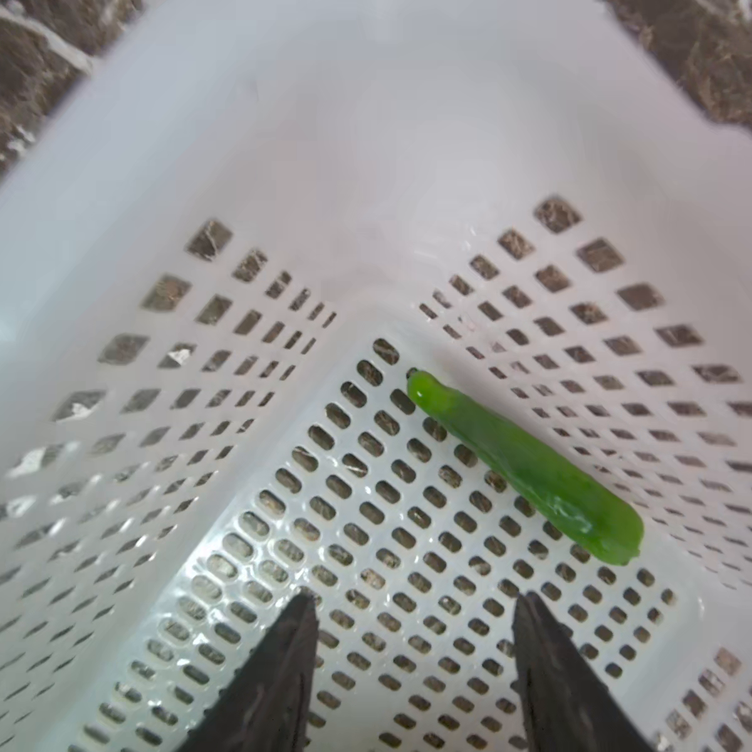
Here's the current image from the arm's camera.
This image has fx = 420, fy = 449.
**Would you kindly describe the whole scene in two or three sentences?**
The camera looks down into a white plastic basket with many small holes in its base and sides. A single long green vegetable lies on the base near one side, and two dark gripper fingers reach in from the bottom of the view. A brown surface with pale veins can be seen outside the basket and through its holes.

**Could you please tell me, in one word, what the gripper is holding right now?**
Nothing

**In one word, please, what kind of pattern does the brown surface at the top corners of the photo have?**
Marbled

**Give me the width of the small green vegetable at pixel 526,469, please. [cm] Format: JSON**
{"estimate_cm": 1.9}

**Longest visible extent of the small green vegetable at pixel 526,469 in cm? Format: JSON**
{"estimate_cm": 10.1}

